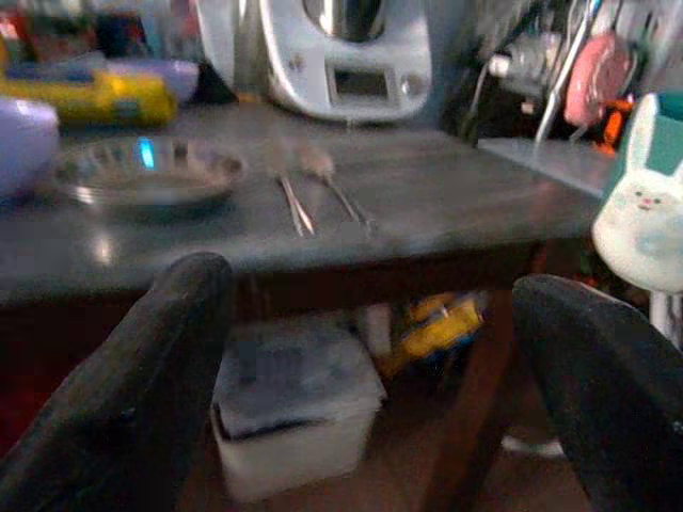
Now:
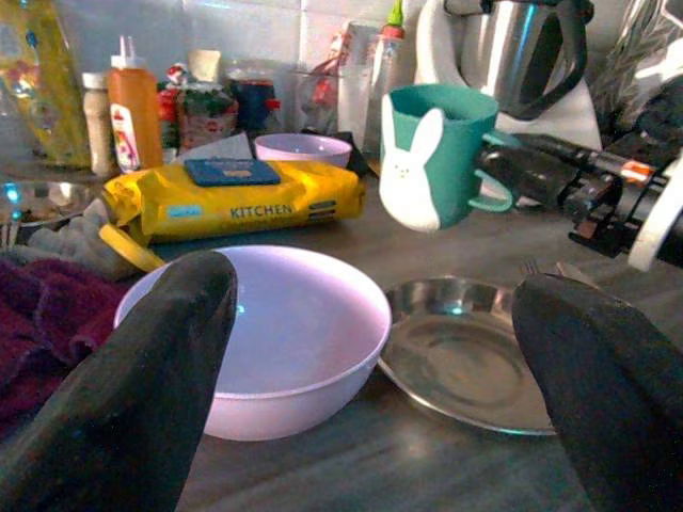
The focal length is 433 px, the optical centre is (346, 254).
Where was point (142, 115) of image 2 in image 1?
out of view
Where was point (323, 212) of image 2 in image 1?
[129, 109]
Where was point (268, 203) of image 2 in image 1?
[70, 96]
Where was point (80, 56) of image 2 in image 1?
out of view
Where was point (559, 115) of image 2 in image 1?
[393, 42]
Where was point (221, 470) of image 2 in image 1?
out of view
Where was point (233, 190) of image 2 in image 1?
[40, 85]
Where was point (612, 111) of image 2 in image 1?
[473, 47]
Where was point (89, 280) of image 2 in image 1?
out of view
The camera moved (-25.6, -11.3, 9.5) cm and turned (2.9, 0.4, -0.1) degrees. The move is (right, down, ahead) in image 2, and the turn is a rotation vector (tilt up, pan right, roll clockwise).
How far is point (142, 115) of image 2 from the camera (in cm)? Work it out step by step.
In image 1: out of view, so can't triangulate
Depth ≈ 48.4 cm
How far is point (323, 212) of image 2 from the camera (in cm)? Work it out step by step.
In image 1: (129, 109)
Lens distortion: small
Without the rotation = (129, 109) rotated by (-2.9, -0.4, 0.1) degrees = (129, 132)
Disparity in x = 129 - 323 = -194 px
Pixels from centre = 129 - 346 = -217 px
Depth = (focal length * move right - pixels from centre * move ahead) / disparity = (433 * (-25.6) - (-217) * 9.5) / (-194) = (-11084.8 - (-2061.5)) / (-194) = -9023.3 / (-194) = 46.5 cm
